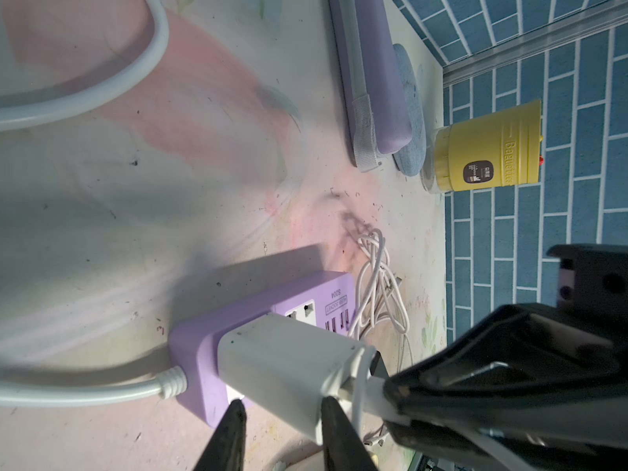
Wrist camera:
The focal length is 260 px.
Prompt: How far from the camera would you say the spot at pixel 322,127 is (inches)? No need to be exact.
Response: Depth: 10 in.

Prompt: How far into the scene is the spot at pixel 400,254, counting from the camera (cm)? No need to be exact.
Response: The spot at pixel 400,254 sits about 43 cm away.

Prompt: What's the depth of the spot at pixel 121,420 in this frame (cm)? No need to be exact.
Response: About 11 cm from the camera.

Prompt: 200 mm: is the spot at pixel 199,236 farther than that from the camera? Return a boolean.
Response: false

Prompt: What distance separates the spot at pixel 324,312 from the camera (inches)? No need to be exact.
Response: About 8 in.

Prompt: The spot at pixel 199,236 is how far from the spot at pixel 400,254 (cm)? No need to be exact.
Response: About 35 cm apart.

